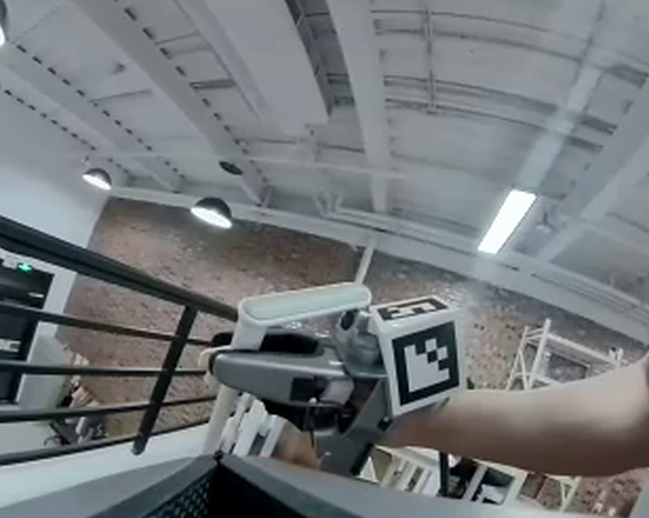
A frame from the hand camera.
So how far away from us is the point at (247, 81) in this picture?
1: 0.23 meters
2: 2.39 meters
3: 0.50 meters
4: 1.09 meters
2
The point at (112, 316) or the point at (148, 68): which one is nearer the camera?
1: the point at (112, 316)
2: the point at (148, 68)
2
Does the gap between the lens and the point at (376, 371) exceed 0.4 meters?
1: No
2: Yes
1
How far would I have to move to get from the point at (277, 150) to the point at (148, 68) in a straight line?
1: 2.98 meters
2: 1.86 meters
2
